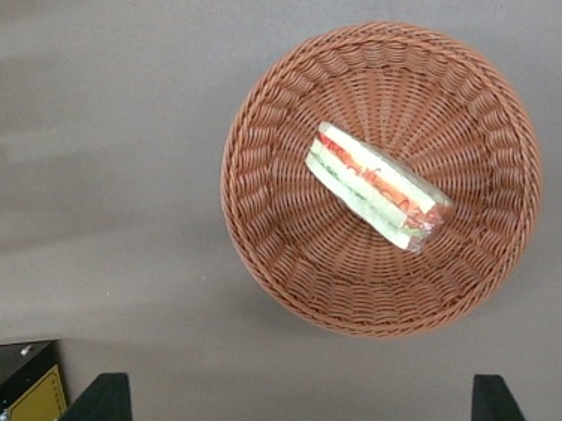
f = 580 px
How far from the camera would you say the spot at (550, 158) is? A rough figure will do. Depth: 55 centimeters.
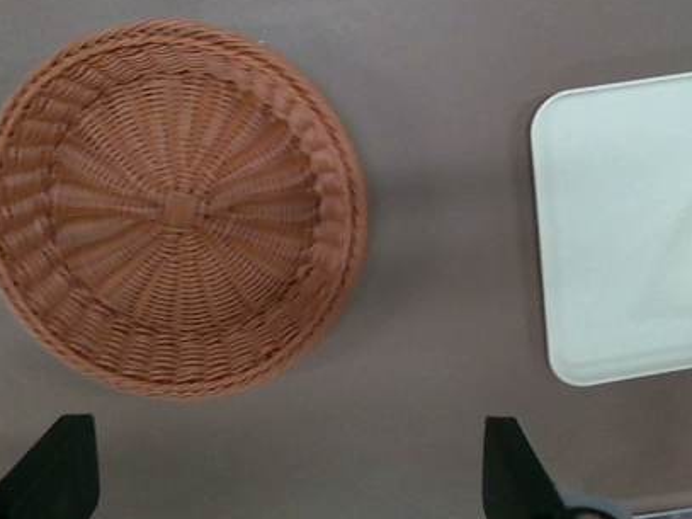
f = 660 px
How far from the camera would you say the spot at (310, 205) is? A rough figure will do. Depth: 54 centimeters.
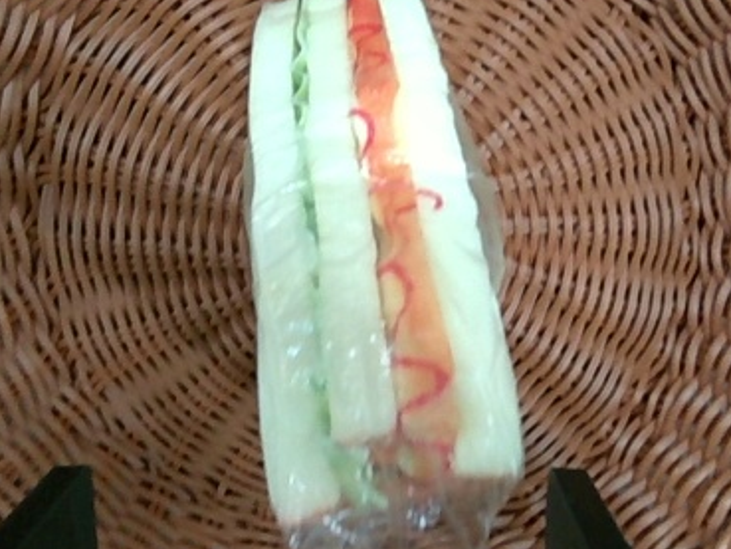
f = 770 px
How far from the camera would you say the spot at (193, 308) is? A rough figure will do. Depth: 25 centimeters.
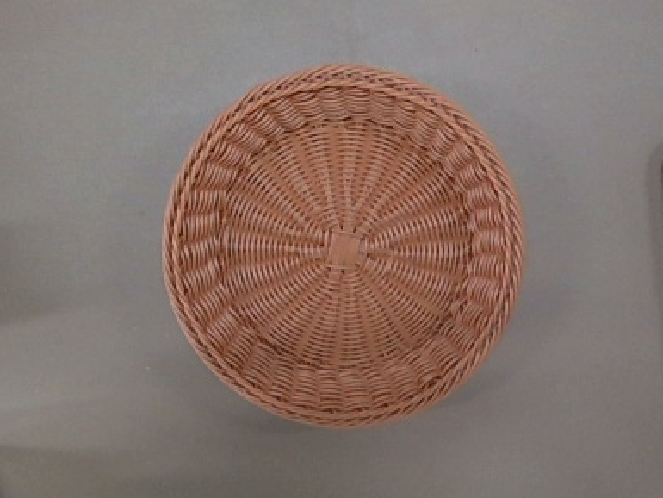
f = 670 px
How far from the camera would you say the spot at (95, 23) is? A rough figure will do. Depth: 58 centimeters.
